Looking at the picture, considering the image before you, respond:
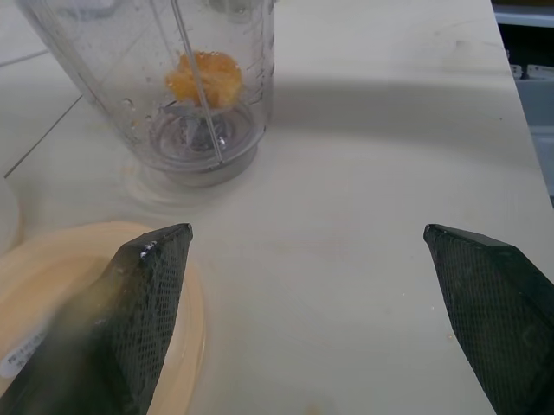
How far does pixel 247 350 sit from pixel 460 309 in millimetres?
108

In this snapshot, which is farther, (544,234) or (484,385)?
(544,234)

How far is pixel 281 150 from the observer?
0.250 m

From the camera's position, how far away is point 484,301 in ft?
0.237

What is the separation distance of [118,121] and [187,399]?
14.3cm

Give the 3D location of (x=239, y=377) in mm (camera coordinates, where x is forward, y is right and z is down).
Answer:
(155, -17, 78)

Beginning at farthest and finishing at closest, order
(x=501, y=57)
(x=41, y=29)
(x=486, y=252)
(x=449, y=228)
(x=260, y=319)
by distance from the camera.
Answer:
(x=501, y=57) > (x=260, y=319) > (x=41, y=29) > (x=449, y=228) > (x=486, y=252)

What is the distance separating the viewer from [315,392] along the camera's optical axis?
0.149 m

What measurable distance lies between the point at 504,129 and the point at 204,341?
252mm

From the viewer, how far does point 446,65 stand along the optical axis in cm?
30.5

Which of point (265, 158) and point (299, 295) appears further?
point (265, 158)

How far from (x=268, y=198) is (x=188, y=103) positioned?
3.05 inches

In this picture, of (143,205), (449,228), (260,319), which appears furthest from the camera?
(143,205)

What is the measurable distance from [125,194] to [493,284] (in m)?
0.228

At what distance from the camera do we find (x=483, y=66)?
301 millimetres

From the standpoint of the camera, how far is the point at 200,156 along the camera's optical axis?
0.207m

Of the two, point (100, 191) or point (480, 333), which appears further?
point (100, 191)

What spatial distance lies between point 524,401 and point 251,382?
0.117 m

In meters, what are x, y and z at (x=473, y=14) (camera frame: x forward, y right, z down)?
(0.362, 0.213, -0.211)

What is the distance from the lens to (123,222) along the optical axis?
213 millimetres

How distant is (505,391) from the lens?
65 millimetres

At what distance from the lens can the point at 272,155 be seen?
249 mm

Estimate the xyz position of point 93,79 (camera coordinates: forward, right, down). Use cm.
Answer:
(15.5, -8.3, -5.9)
